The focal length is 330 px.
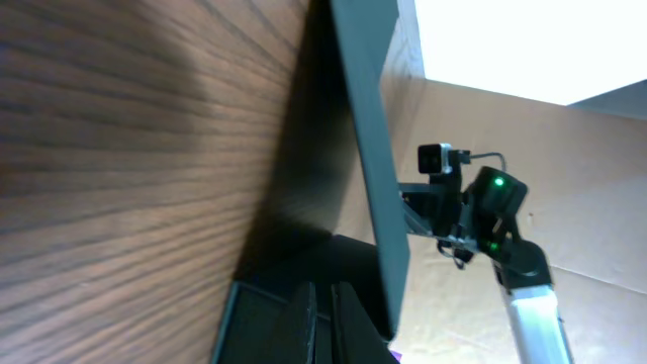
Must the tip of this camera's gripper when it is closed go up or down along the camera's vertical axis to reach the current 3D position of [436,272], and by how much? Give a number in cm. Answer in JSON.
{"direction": "down", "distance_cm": 23.8}

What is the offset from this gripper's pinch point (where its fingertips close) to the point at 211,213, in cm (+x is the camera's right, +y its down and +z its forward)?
(-4.5, -2.1, 3.8)

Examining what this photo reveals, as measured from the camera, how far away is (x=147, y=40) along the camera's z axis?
84 millimetres

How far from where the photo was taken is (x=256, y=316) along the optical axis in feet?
0.534

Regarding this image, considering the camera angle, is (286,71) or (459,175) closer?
(286,71)

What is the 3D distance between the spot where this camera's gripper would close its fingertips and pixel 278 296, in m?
0.076

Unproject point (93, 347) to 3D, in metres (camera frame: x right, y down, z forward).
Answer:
(-0.068, 0.048, 0.095)

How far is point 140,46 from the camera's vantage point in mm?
82

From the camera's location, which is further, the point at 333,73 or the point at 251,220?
the point at 333,73

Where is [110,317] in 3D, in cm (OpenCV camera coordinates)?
(-6.5, 4.1, 9.8)

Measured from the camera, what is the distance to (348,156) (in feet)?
1.044

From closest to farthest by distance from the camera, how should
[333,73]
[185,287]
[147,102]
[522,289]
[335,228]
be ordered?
[147,102] → [185,287] → [333,73] → [335,228] → [522,289]

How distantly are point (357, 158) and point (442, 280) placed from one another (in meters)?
0.766

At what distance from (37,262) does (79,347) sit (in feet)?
0.106

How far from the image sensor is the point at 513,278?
42.2 centimetres

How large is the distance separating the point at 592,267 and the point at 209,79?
42.40 inches

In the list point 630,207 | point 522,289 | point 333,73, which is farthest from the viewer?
point 630,207

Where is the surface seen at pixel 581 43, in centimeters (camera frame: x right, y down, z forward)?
(40.2, -21.8, 51.1)

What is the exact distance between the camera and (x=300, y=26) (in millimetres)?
159

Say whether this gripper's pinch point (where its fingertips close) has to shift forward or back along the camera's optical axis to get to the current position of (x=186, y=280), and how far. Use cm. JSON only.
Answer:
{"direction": "forward", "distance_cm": 3.4}

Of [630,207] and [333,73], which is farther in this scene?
[630,207]

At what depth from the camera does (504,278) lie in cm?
42.9

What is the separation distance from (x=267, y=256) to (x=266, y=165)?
63 millimetres

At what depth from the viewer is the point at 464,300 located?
0.965 m

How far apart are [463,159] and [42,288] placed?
0.439 metres

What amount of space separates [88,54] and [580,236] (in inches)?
42.41

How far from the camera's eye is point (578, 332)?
2.861 ft
